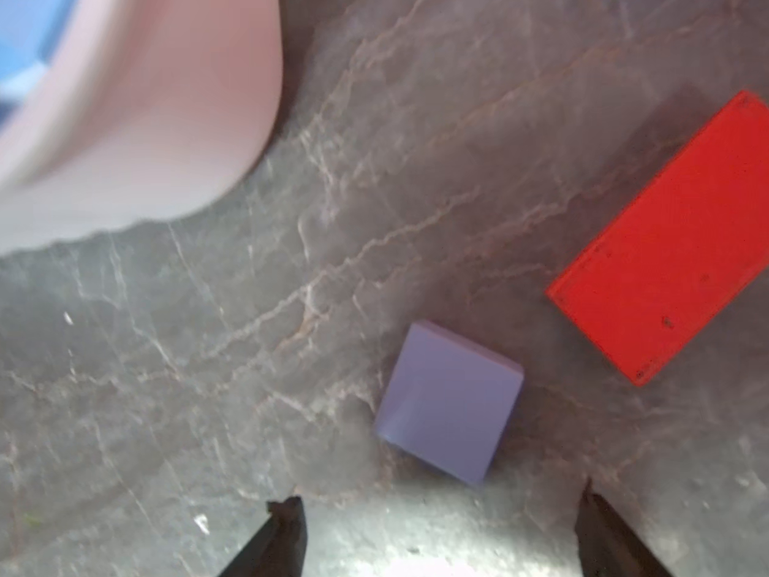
The distance from the camera to the white plastic tub comes out to 3 inches.
The distance of the white plastic tub located at (140, 127) from the blue block located at (451, 395) is about 3 inches.
The blue block located at (451, 395) lies at roughly 4 inches from the camera.
